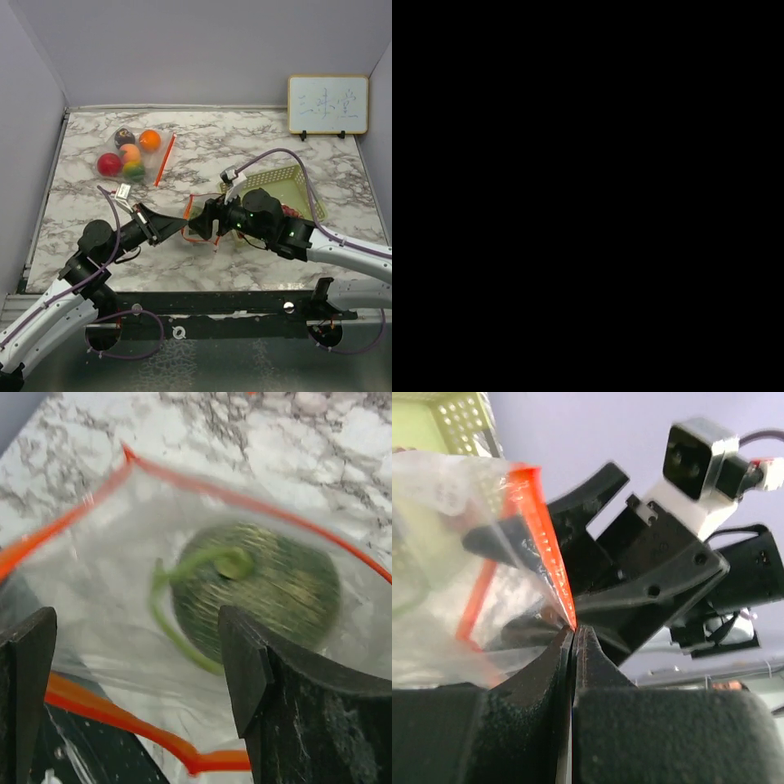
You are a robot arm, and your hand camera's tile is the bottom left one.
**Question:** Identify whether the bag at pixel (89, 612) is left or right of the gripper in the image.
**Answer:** Left.

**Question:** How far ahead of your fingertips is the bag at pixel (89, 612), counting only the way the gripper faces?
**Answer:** 13.8 centimeters.

